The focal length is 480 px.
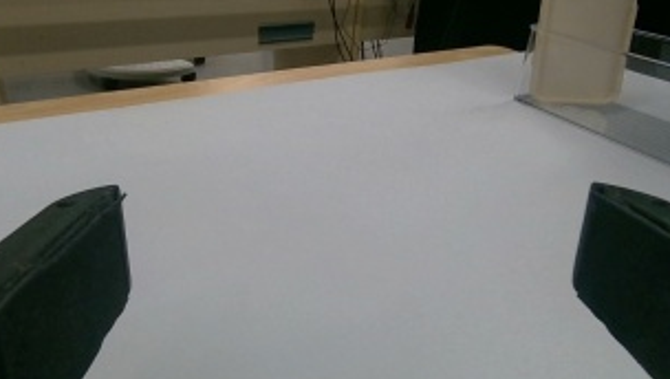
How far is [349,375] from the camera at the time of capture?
195 mm

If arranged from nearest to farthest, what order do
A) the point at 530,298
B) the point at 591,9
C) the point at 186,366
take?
the point at 186,366 → the point at 530,298 → the point at 591,9

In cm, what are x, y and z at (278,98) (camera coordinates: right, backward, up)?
(-5.4, -44.7, 8.6)

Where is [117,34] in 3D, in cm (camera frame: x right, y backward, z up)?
(-62.4, -131.2, 44.6)

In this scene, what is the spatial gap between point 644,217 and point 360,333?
148 millimetres

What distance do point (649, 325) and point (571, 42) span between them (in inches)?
17.52

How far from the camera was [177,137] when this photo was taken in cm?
35.8

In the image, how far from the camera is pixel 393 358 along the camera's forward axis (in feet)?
0.671

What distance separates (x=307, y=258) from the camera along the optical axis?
0.833ft

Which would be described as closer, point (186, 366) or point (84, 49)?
point (186, 366)

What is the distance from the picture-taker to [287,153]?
0.354 m

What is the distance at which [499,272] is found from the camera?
0.854ft

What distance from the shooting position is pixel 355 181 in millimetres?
327

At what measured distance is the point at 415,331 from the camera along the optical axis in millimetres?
218

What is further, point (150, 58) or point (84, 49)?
point (150, 58)

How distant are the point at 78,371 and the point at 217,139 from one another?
0.991ft

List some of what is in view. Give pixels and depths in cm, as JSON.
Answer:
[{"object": "case", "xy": [589, 14], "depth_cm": 46.2}]

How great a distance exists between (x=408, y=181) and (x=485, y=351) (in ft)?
0.469
